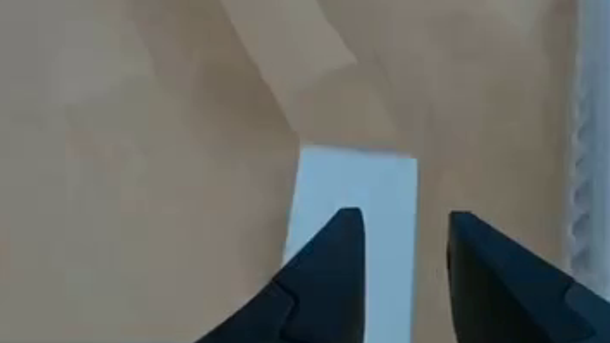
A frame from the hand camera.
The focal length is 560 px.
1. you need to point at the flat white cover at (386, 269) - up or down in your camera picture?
down
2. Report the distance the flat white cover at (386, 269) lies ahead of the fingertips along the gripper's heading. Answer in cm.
9.2 cm
